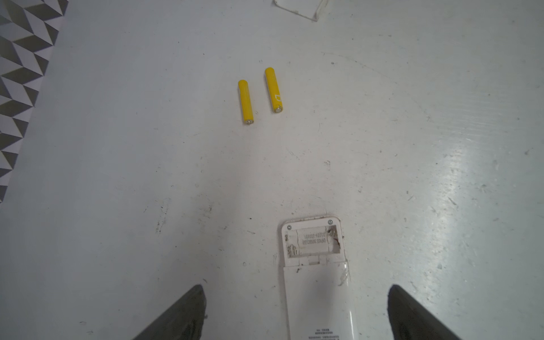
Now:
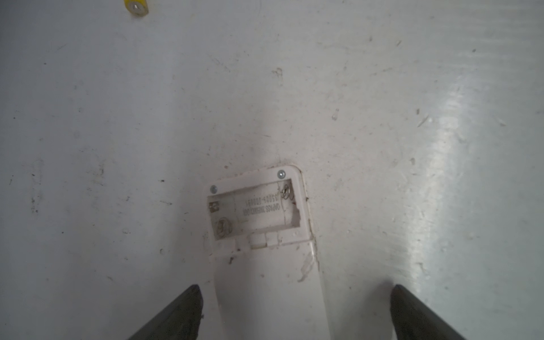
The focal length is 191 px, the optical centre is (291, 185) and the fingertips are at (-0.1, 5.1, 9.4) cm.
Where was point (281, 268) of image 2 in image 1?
[328, 277]
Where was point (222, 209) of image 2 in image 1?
[290, 239]
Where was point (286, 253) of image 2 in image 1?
[331, 268]
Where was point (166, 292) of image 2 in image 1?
[244, 292]
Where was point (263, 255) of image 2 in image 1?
[317, 269]
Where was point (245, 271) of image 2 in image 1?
[306, 278]
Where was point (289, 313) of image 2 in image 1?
[330, 307]
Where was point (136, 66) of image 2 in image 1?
[241, 150]
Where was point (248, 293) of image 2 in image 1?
[305, 293]
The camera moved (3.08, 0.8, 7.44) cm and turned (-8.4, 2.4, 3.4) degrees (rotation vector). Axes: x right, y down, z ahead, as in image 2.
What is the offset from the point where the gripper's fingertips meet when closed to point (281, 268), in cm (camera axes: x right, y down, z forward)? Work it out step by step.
Same point in image 1: (328, 277)
Lens distortion: small
Corrected for the turn = (328, 277) rotated by (8.4, -2.4, -3.4) degrees = (322, 242)
Shift in x = 322 - 281 = 41 px
Pixels from centre = 322 - 291 = 31 px
Depth = (focal length * move right - pixels from centre * move ahead) / shift = (191 * 3.08 - 31 * 7.44) / 41 = (588.28 - 230.64) / 41 = 357.64 / 41 = 8.7 cm
Right of the camera ~ -0.5 cm
Down from the camera ~ 3.5 cm
Offset = (right, down, depth) - fingertips = (-0.5, 3.5, 8.7) - (-0.1, 5.1, 9.4) = (-0.4, -1.6, -0.7) cm
Between the fingers? maybe
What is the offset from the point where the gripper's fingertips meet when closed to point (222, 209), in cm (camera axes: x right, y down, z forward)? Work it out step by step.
Same point in image 1: (290, 239)
Lens distortion: small
Corrected for the turn = (290, 239) rotated by (8.4, -2.4, -3.4) degrees = (284, 210)
Shift in x = 284 - 222 = 62 px
Pixels from centre = 284 - 291 = -7 px
Depth = (focal length * move right - pixels from centre * move ahead) / shift = (191 * 3.08 - (-7) * 7.44) / 62 = (588.28 - (-52.08)) / 62 = 640.36 / 62 = 10.3 cm
Right of the camera = (x - centre x) * depth / focal length = (222 - 291) * 10.3 / 191 = -3.7 cm
Down from the camera = (y - centre y) * depth / focal length = (209 - 185) * 10.3 / 191 = 1.3 cm
Offset = (right, down, depth) - fingertips = (-3.7, 1.3, 10.3) - (-0.1, 5.1, 9.4) = (-3.6, -3.8, 0.9) cm
Between the fingers? no
